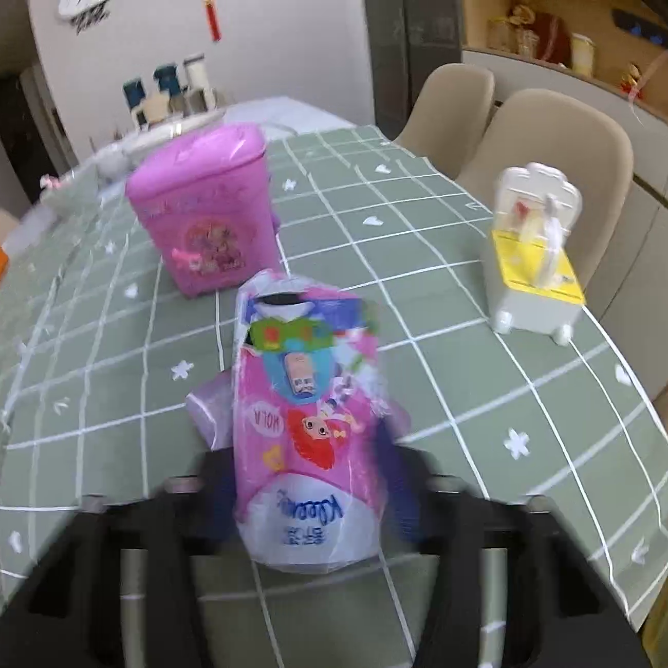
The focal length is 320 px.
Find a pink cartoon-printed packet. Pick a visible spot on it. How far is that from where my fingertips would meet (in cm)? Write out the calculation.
Where the fingertips would meet: pixel (316, 433), depth ≈ 12.9 cm
Pink cartoon-printed packet: pixel (308, 384), depth ≈ 10.5 cm
Ahead = object depth − fingertip depth = 10.5 − 12.9 = -2.4 cm
Right of the fingertips ≈ -0.3 cm
Down from the fingertips ≈ -2.4 cm
Distance = √(ahead² + right² + down²) = √((-2.4)² + (-0.3)² + (-2.4)²) = 3.4 cm
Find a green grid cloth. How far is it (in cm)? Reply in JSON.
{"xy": [65, 390], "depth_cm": 17.2}
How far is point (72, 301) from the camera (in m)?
0.235
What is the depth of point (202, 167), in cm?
13.0
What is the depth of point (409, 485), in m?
0.079
